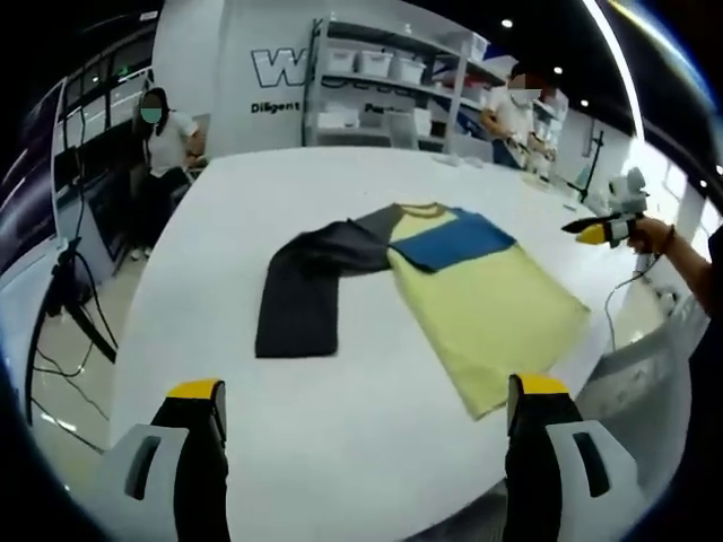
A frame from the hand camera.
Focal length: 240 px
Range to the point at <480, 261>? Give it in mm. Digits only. 397
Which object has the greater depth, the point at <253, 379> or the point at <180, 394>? point at <253, 379>
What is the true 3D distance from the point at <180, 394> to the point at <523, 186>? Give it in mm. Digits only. 1431
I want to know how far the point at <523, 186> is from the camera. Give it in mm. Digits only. 1037
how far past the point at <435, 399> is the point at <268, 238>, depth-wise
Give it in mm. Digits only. 174
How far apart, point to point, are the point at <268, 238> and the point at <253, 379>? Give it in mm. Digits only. 249
